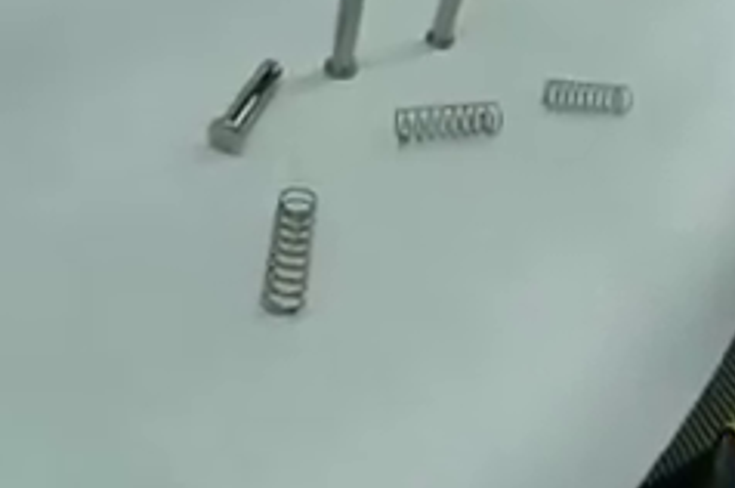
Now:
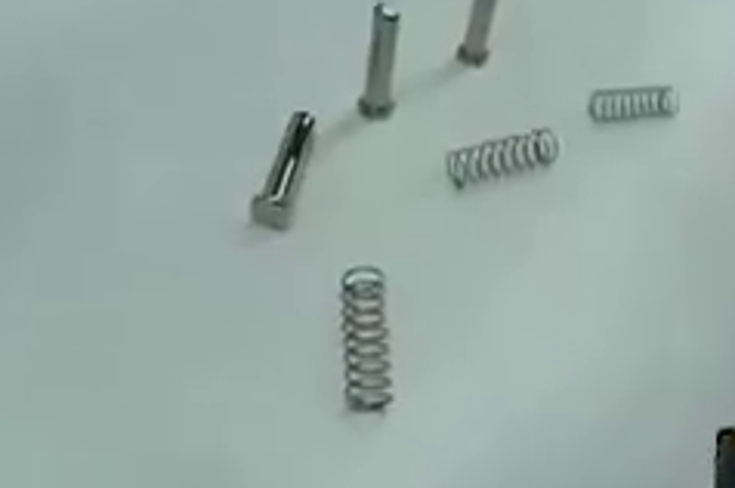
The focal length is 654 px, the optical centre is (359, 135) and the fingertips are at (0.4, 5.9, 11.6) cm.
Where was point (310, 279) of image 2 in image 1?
[251, 198]
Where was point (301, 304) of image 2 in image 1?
[238, 217]
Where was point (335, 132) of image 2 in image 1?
[299, 84]
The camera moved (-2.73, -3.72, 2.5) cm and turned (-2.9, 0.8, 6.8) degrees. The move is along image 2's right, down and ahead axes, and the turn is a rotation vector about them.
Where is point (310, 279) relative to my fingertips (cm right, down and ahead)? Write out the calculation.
Match in image 1: (251, 198)
Lens distortion: small
With the camera's turn undone = (251, 198) rotated by (2.9, -0.8, -6.8) degrees = (248, 178)
Shift in y = 178 - 279 = -101 px
Pixels from centre = 178 - 135 = 43 px
Depth = (focal length × move down - pixels from centre × move ahead) / shift = (654 × (-3.72) - 43 × 2.5) / (-101) = (-2432.88 - 107.5) / (-101) = -2540.38 / (-101) = 25.2 cm
Right of the camera = (x - centre x) × depth / focal length = (310 - 359) × 25.2 / 654 = -1.9 cm
Down from the camera = (y - centre y) × depth / focal length = (279 - 135) × 25.2 / 654 = 5.5 cm
From the fingertips = (right, down, depth) - fingertips = (-1.9, 5.5, 25.2) - (0.4, 5.9, 11.6) = (-2.3, -0.4, 13.6) cm
Between the fingers? no
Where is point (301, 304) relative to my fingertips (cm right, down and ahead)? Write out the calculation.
Match in image 1: (238, 217)
Lens distortion: small
With the camera's turn undone = (238, 217) rotated by (2.9, -0.8, -6.8) degrees = (238, 198)
Shift in y = 198 - 304 = -106 px
Pixels from centre = 198 - 135 = 63 px
Depth = (focal length × move down - pixels from centre × move ahead) / shift = (654 × (-3.72) - 63 × 2.5) / (-106) = (-2432.88 - 157.5) / (-106) = -2590.38 / (-106) = 24.4 cm
Right of the camera ≈ -2.2 cm
Down from the camera ≈ 6.5 cm
From the fingertips = (right, down, depth) - fingertips = (-2.2, 6.5, 24.4) - (0.4, 5.9, 11.6) = (-2.6, 0.6, 12.8) cm
Between the fingers? no
